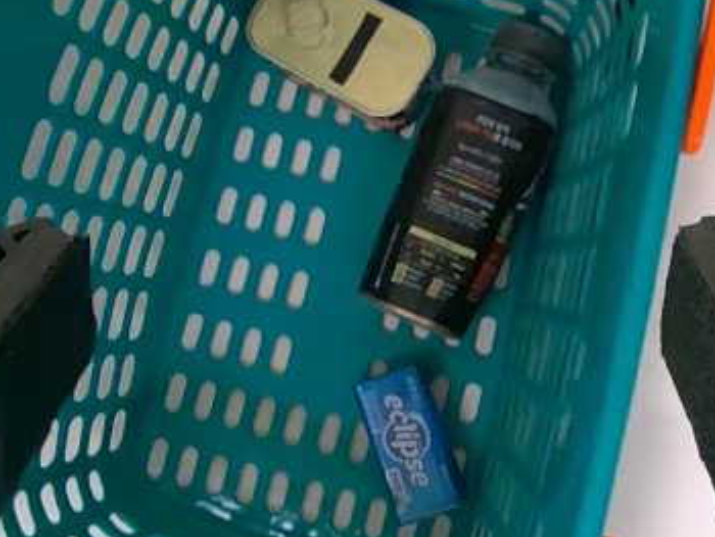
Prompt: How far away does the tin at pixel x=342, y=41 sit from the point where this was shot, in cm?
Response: 42.0 cm

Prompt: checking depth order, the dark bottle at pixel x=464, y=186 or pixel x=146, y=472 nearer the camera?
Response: The dark bottle at pixel x=464, y=186

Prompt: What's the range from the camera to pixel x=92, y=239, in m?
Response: 0.392 m

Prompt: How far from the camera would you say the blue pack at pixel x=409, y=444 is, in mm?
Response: 429 mm

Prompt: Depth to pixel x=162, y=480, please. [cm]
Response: 47.4 cm

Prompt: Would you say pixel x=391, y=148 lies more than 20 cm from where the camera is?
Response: Yes

